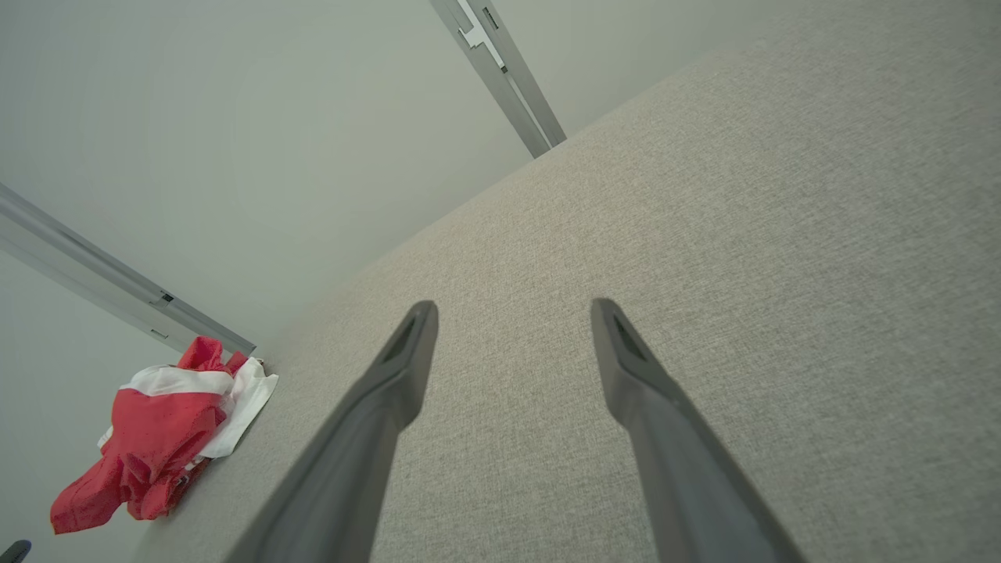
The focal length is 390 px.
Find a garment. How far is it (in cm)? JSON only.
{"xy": [157, 438], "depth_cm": 37.5}
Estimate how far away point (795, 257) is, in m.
0.186
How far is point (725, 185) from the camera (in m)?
0.239
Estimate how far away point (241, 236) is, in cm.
88.9
